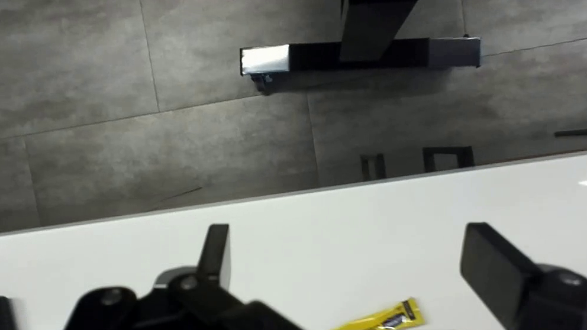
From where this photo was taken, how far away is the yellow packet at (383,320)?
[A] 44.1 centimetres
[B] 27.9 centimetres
A
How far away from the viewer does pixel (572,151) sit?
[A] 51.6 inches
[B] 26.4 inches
A
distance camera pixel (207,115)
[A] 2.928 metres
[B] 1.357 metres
B
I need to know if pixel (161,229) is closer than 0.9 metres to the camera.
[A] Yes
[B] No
A
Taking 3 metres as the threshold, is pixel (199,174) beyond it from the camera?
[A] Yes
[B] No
B
